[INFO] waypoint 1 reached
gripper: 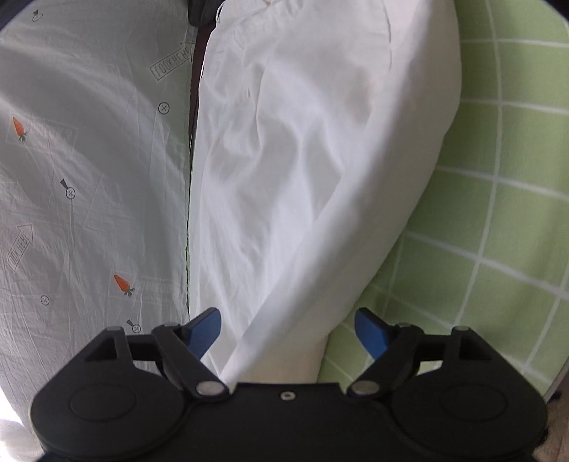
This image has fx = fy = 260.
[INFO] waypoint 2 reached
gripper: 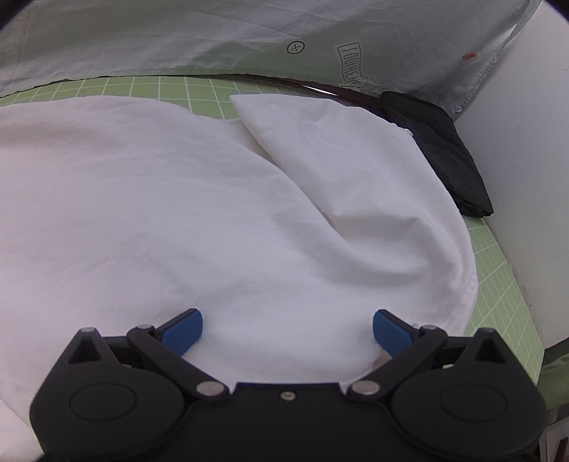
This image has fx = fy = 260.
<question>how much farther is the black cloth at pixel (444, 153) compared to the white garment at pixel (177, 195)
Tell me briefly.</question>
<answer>Around 9.6 inches deeper.</answer>
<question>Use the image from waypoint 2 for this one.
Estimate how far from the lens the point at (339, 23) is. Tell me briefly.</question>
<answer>11.2 inches from the camera.</answer>
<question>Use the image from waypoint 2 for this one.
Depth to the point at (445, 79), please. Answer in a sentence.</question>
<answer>That's 17.7 inches.</answer>
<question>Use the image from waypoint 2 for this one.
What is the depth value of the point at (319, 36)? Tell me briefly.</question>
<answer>Roughly 11.9 inches from the viewpoint.</answer>
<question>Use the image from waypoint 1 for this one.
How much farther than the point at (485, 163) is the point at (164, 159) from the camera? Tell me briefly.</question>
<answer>17.3 inches, approximately.</answer>
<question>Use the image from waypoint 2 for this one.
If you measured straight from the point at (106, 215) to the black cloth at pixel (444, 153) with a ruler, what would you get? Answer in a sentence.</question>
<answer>It comes to 20.2 inches.</answer>
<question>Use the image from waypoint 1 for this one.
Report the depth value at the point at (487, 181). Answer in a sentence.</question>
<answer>It's about 3.6 inches away.</answer>
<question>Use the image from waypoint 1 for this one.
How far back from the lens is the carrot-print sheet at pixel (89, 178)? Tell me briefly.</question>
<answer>Estimated at 17.7 inches.</answer>
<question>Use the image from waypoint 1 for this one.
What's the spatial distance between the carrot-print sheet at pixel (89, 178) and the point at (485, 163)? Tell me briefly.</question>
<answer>Around 25.6 inches.</answer>
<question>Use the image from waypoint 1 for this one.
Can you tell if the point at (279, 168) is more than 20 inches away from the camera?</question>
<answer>No</answer>
